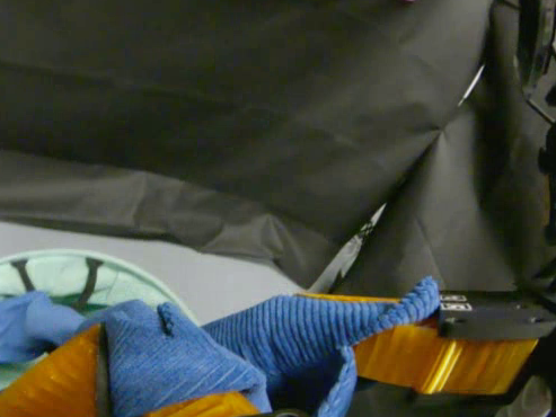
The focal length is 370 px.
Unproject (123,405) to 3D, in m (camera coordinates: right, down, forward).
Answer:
(-0.036, 0.065, 0.082)

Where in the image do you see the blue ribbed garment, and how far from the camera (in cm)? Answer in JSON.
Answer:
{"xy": [182, 351], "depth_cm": 11.3}

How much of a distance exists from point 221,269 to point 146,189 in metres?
0.386

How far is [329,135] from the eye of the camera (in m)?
0.883

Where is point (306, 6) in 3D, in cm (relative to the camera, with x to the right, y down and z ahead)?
(9.5, -42.9, 60.8)

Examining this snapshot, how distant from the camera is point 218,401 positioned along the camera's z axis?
9.2cm

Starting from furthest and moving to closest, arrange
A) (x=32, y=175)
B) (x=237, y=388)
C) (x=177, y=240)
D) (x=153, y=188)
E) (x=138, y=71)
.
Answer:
(x=177, y=240)
(x=153, y=188)
(x=32, y=175)
(x=138, y=71)
(x=237, y=388)

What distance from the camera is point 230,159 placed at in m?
0.859

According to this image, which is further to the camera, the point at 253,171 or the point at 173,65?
the point at 253,171

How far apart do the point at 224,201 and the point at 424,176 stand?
0.575m

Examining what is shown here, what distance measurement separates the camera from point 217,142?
804mm

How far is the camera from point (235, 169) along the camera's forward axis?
889mm

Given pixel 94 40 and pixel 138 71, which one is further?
pixel 138 71

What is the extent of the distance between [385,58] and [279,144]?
1.165ft

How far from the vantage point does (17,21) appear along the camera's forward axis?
0.417 metres

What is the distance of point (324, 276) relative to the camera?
127.4 centimetres

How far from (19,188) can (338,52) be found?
83.2 centimetres

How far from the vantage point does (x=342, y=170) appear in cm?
95.4
